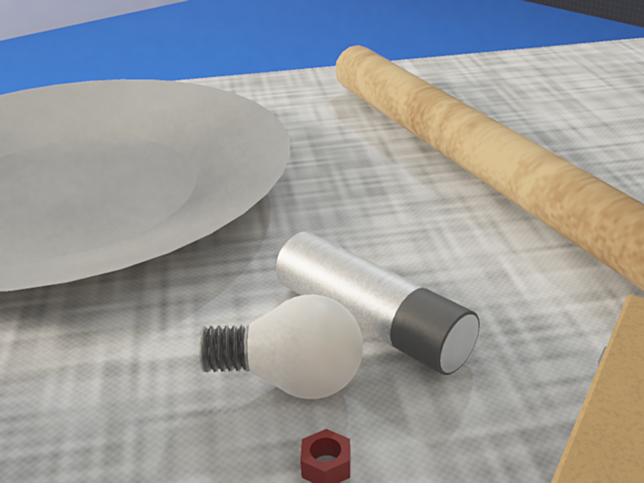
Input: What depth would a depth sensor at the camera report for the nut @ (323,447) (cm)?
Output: About 20.5 centimetres from the camera.
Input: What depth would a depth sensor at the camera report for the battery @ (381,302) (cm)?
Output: About 23.4 centimetres from the camera.
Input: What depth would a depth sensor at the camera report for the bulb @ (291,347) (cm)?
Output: About 20.9 centimetres from the camera.
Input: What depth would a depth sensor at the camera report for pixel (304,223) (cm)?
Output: About 31.3 centimetres from the camera.
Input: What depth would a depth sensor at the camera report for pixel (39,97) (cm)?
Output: About 40.3 centimetres from the camera.
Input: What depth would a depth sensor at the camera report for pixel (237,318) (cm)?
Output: About 26.0 centimetres from the camera.
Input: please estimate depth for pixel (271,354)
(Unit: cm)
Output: The depth is 21.2 centimetres.
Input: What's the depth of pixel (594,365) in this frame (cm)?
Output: Estimated at 23.3 centimetres.
